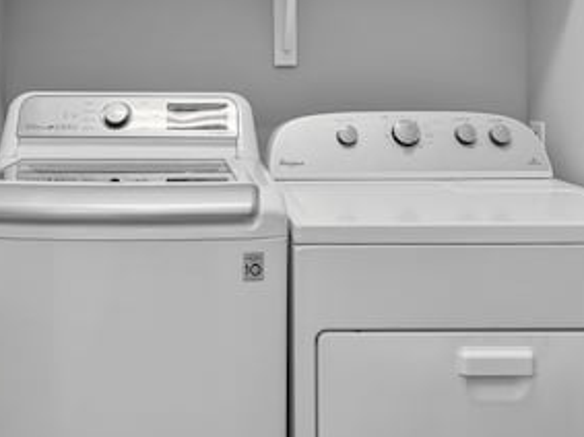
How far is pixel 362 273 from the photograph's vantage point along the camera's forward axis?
1.57 m

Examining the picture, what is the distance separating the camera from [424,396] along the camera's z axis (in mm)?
1570

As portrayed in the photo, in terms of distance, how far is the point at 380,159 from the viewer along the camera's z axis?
226 centimetres

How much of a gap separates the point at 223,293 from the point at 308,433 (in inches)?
10.0

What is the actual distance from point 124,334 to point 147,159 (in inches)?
27.4

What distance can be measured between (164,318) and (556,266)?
61 cm

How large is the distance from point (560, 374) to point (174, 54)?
1330 millimetres

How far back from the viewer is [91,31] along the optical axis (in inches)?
98.5

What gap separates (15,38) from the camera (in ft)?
8.20

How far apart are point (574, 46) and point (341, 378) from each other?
40.1 inches

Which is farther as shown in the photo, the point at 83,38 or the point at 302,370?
the point at 83,38

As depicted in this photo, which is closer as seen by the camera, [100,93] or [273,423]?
[273,423]

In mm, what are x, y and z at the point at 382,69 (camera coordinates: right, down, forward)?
(224, -369, 2523)

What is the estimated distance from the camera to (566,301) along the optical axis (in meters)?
1.58

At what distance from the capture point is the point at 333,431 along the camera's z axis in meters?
1.57

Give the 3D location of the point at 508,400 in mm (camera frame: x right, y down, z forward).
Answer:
(335, 283, 1574)

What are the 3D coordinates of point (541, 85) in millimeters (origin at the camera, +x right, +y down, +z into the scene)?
(590, -314, 2427)

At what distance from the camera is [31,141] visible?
2.23 m

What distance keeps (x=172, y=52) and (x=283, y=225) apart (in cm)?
105

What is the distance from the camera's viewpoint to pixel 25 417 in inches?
61.6

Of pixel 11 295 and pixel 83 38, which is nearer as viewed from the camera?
pixel 11 295
